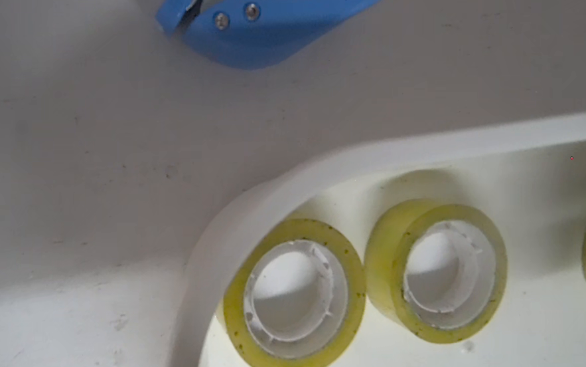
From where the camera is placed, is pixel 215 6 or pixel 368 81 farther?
pixel 368 81

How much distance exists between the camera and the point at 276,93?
0.155 m

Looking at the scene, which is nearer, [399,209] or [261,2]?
[261,2]

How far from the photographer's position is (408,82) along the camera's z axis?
0.173 metres

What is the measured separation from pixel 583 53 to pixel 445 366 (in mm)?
127

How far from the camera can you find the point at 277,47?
135mm

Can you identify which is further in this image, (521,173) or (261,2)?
(521,173)

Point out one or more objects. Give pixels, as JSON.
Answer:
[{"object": "box", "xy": [187, 304]}]

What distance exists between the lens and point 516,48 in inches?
7.46

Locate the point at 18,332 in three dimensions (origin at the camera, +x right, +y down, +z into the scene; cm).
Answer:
(-8.7, 4.4, 12.7)

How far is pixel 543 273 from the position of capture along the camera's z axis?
0.199m

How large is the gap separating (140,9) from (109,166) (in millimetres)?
47

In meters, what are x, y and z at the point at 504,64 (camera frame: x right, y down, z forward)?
(0.077, -0.041, 0.188)

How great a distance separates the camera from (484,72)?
0.185 meters

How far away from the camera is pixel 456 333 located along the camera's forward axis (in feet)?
0.548

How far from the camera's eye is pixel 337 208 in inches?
6.37

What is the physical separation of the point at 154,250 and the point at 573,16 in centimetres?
18.1

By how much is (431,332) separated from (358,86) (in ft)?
0.276
